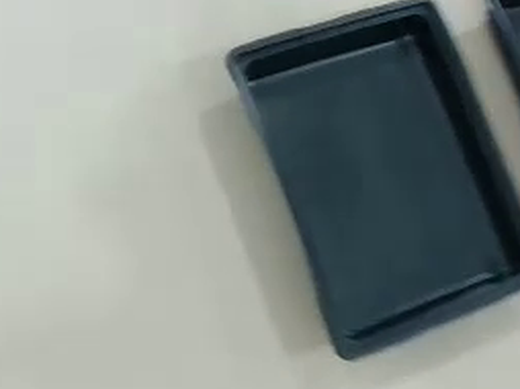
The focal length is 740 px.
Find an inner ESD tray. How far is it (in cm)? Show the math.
Position in the image: (416, 236)
Edge pixels: (332, 22), (444, 321)
Size in the image = √((444 − 332)² + (321 − 22)²) = 319 px
True size ≈ 18.7 cm
Depth = focal length × true size / size in the image = 740 × 18.7 / 319 = 43.4 cm
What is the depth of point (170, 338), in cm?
41.5
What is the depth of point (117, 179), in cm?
42.2
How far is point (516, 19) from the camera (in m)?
0.466
